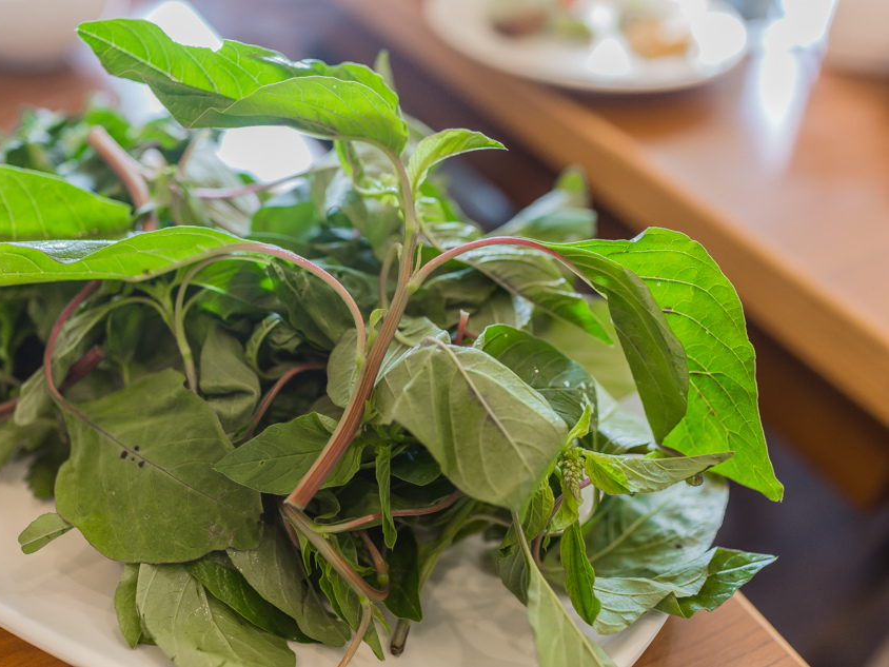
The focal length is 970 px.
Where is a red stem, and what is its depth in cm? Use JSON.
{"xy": [393, 514], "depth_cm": 23.5}
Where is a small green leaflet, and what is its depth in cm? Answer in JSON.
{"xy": [249, 85], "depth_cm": 22.5}
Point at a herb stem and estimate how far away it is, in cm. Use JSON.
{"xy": [370, 359], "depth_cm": 21.9}
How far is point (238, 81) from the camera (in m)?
0.224
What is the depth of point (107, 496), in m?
0.243
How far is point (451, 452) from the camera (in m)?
0.198
